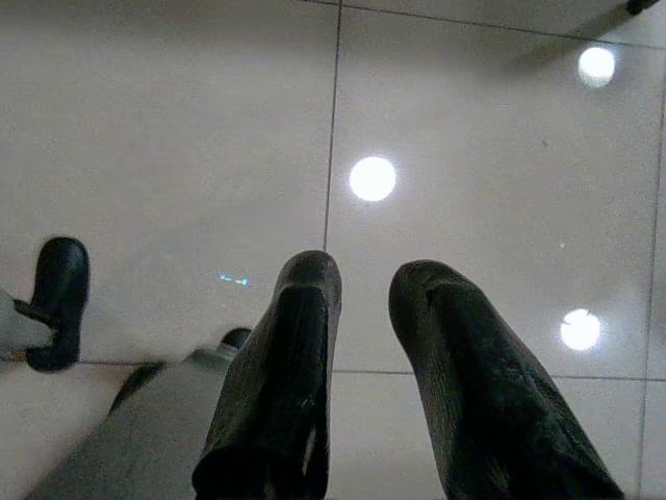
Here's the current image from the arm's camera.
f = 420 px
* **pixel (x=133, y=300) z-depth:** 58cm.
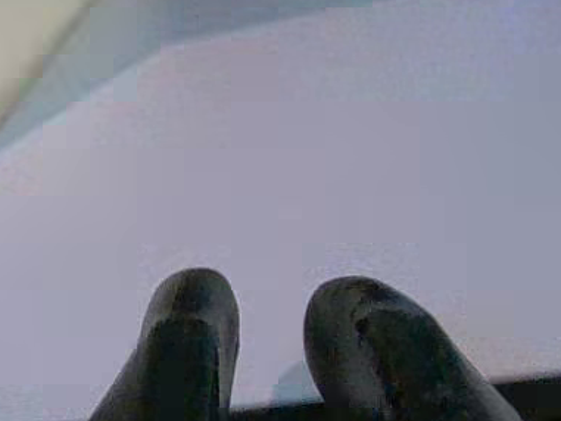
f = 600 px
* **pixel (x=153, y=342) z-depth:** 7cm.
